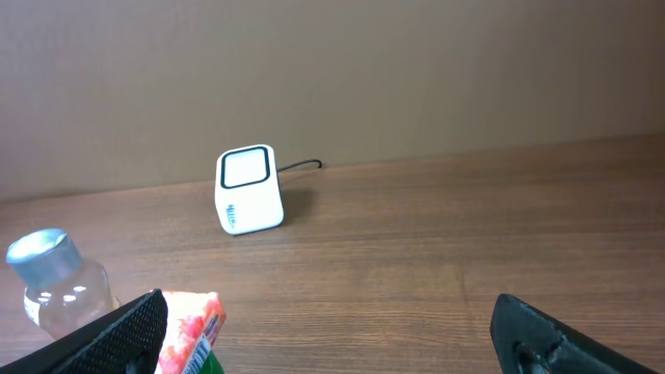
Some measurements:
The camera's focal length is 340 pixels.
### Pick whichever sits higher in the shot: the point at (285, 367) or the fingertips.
The fingertips are higher in the shot.

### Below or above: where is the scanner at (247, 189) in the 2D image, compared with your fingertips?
In the 2D image, the scanner at (247, 189) is above the fingertips.

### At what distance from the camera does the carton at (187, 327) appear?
Roughly 19.3 cm.

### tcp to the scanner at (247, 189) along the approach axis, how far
The scanner at (247, 189) is 34.7 cm ahead.

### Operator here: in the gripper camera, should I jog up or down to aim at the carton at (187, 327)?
Move the hand down.

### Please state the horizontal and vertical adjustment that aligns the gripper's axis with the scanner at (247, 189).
It's 11.4 cm left and 12.6 cm down in the gripper's frame.

